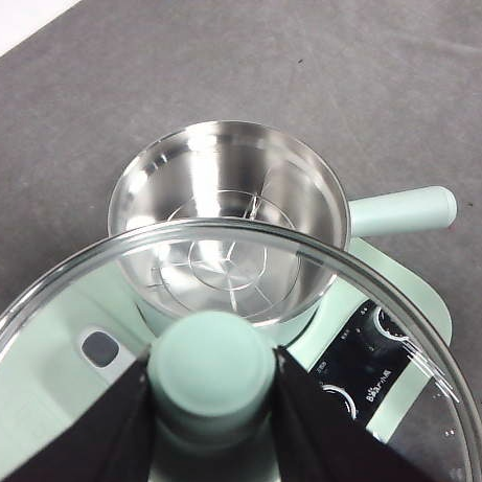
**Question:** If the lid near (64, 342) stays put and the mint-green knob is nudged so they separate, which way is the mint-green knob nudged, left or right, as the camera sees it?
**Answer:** right

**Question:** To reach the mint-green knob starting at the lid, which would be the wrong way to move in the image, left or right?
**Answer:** left

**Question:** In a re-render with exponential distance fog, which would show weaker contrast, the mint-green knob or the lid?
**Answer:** the lid

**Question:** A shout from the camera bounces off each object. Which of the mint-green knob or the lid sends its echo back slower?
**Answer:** the lid

